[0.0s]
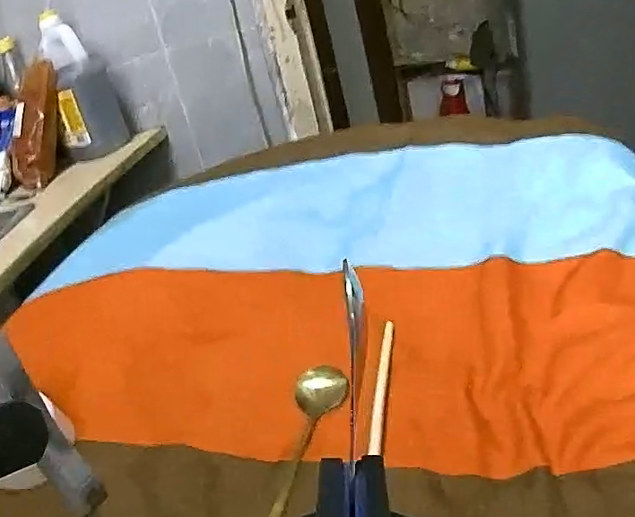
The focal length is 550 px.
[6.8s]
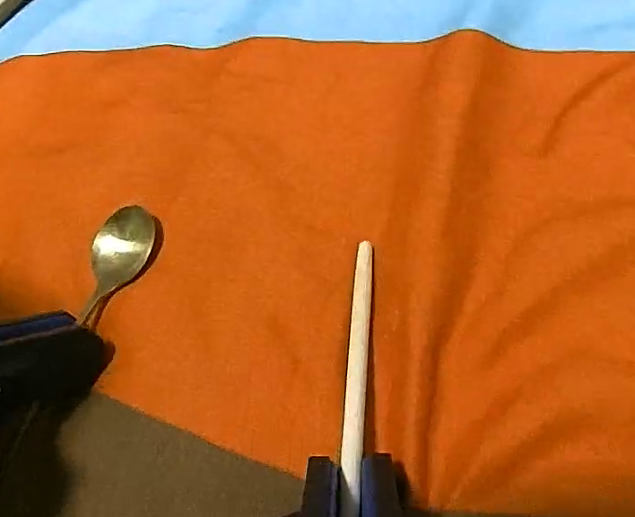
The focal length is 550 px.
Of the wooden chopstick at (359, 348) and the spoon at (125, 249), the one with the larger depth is the spoon.
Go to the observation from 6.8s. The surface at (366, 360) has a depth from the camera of 129 mm.
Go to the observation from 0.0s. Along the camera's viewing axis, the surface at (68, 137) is 791 mm out.
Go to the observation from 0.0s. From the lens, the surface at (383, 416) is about 251 mm away.
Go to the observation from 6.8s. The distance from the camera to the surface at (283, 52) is 210 mm.
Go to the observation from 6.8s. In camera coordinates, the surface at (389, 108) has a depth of 176 mm.
